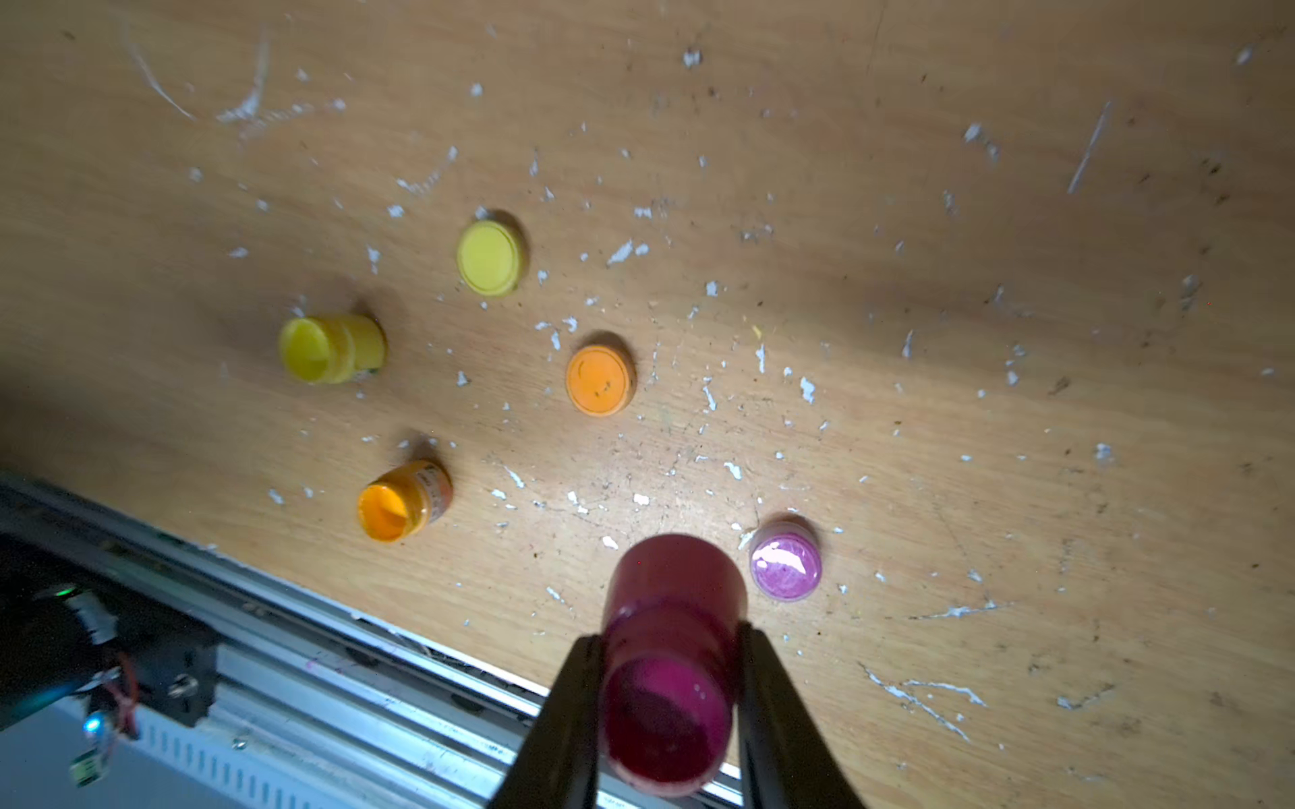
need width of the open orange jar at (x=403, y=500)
Approximately 0.033 meters
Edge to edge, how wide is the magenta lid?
Approximately 0.033 meters
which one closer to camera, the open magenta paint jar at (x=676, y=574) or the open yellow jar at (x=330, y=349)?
The open magenta paint jar
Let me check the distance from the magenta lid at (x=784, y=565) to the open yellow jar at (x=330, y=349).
Approximately 0.237 meters
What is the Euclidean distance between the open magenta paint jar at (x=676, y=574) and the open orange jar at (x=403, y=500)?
Approximately 0.186 meters
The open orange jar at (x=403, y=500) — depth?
Approximately 0.224 meters
